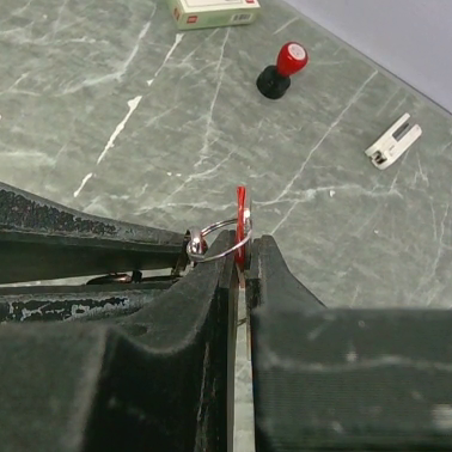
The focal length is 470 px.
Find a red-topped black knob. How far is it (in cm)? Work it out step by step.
Pixel: (273, 81)
Edge pixels: (264, 94), (302, 47)
Apparent span = √((302 − 264)² + (94 − 47)²) = 60 px
Real span ≈ 7.9 cm
Depth = focal length × real span ÷ apparent span = 470 × 7.9 ÷ 60 = 61.9 cm
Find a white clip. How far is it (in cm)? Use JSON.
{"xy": [403, 134], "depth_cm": 66.2}
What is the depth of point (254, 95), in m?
0.606
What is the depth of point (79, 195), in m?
0.458
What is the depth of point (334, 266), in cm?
55.6
